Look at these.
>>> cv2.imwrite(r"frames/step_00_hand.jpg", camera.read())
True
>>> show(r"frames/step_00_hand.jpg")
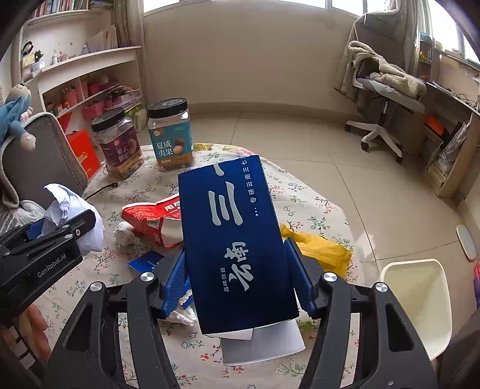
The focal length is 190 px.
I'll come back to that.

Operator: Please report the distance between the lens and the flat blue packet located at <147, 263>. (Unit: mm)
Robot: 223 mm
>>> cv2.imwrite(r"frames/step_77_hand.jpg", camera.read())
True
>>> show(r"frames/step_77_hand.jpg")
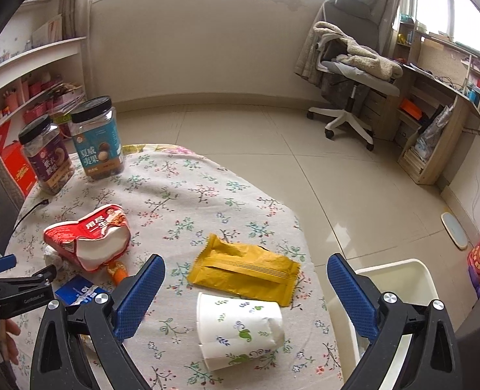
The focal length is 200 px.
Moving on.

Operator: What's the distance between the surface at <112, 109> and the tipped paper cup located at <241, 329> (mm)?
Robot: 417 mm
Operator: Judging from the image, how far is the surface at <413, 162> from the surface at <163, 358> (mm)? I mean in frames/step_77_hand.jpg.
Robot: 1536 mm
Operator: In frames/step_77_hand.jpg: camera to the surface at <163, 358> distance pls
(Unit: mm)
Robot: 153 mm
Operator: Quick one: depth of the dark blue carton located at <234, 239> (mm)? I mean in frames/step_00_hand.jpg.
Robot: 99 mm
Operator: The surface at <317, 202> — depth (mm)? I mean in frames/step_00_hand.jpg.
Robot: 349 mm
